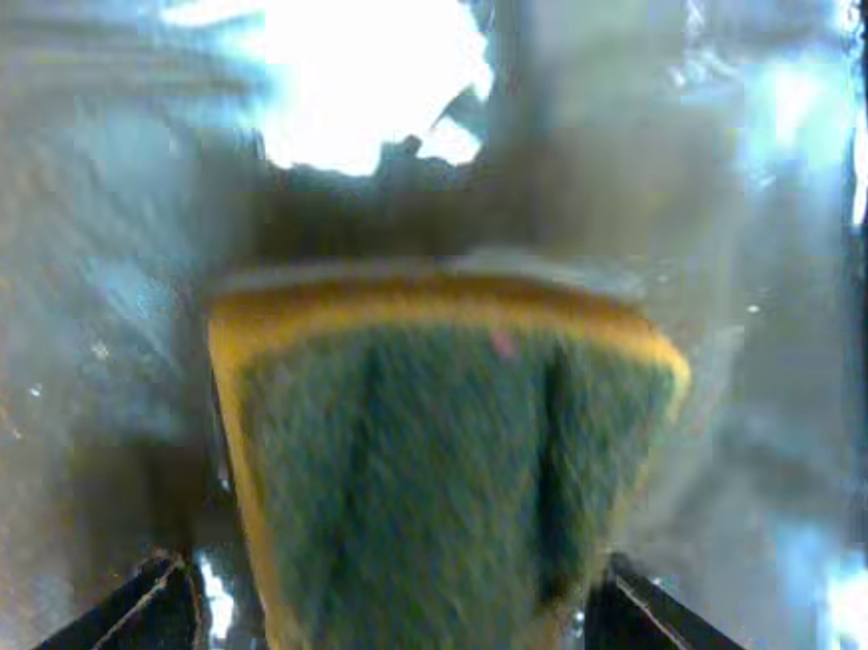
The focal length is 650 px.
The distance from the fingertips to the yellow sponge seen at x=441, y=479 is 0.030 m.
